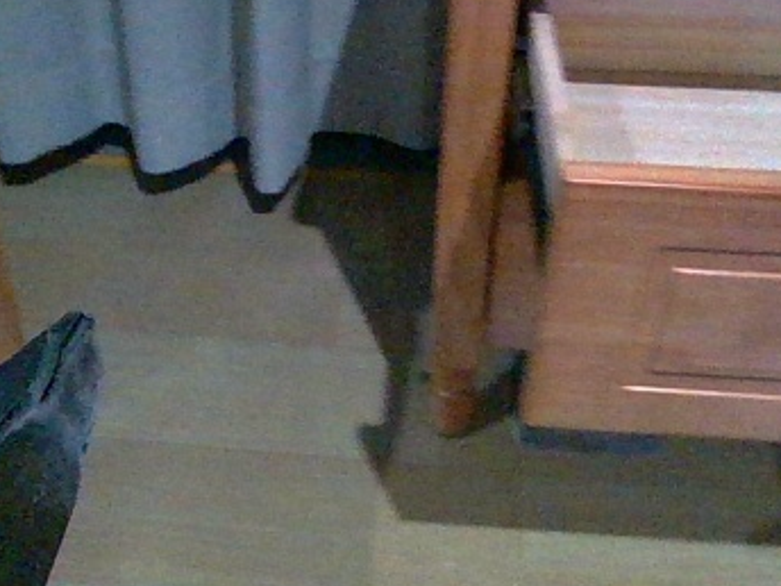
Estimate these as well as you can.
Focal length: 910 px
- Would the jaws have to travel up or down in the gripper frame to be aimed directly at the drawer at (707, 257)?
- Move down.
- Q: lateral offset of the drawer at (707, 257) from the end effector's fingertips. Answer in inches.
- Around 5.4 inches to the right.
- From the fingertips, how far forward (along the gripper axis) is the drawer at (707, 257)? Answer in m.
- 0.244 meters along the approach axis.
